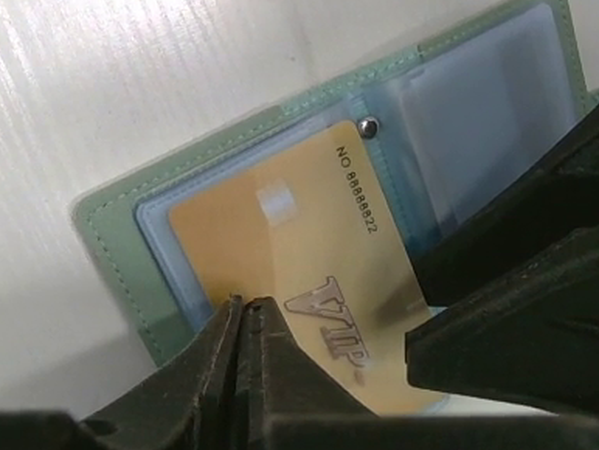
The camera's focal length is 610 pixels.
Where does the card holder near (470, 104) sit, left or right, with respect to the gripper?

right

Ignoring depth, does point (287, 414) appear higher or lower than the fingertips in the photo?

lower

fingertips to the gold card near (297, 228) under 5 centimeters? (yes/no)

yes

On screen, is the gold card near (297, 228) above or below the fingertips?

above

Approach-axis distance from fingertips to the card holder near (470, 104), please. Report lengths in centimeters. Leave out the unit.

6.0

